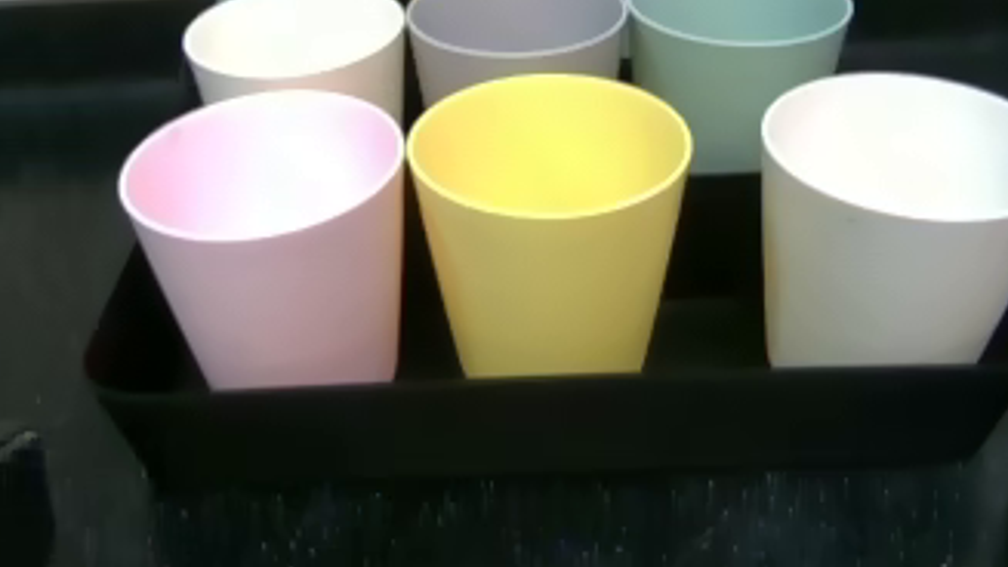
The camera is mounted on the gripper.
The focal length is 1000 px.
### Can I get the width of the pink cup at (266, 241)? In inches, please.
About 3 in

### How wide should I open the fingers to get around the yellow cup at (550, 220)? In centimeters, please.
About 7 cm

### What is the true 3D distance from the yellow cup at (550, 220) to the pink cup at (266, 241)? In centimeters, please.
About 7 cm

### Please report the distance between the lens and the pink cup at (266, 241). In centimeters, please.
About 25 cm

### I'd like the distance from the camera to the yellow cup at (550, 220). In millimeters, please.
About 246 mm

